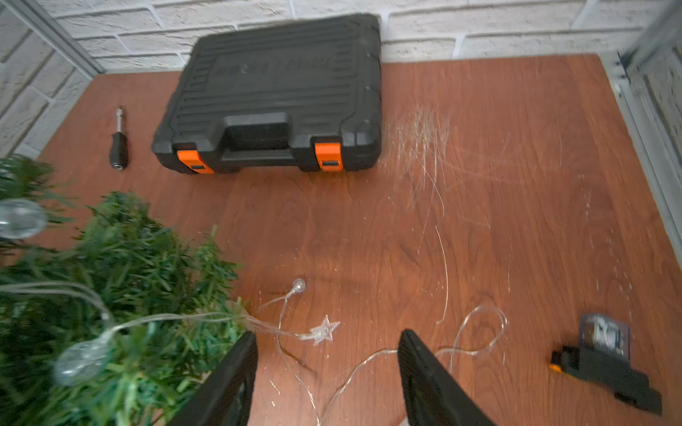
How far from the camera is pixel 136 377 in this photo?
0.124 metres

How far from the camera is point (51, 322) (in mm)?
140

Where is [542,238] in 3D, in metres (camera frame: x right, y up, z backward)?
(0.270, -0.034, -0.302)

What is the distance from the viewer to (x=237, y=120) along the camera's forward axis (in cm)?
37.0

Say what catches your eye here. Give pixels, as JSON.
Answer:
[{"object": "clear star", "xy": [324, 329]}]

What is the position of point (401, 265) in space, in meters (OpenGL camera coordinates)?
(0.096, -0.069, -0.317)

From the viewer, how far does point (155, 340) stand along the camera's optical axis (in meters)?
0.142

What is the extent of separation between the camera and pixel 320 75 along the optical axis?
378 millimetres

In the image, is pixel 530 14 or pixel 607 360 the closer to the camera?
pixel 607 360

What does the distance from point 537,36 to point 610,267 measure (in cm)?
37.2

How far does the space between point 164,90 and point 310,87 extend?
41.4cm

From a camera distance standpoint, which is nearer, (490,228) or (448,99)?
(490,228)

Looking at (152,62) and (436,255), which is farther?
(152,62)

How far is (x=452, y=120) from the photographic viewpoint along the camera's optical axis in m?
0.393

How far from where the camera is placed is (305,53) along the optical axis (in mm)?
407

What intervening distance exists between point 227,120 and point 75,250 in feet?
0.868

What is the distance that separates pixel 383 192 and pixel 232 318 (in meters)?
0.262

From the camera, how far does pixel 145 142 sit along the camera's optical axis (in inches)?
19.72
